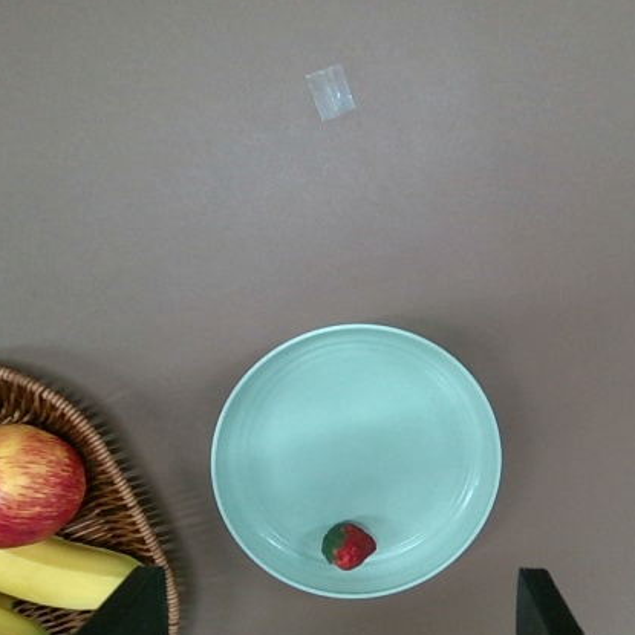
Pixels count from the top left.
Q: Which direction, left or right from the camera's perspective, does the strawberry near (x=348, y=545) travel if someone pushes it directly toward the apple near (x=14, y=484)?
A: Left
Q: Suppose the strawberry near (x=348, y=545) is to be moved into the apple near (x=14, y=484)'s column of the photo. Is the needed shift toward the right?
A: No
